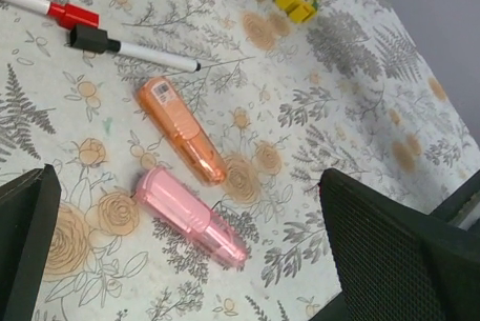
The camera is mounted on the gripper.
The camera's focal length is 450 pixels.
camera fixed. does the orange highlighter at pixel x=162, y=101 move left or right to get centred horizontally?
Right
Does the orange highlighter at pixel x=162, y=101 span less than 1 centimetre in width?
No
